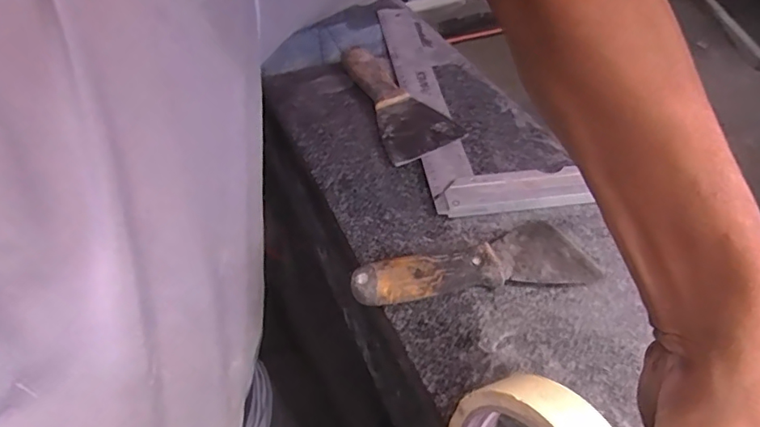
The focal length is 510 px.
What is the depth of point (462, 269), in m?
0.36
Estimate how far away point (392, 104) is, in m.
0.48
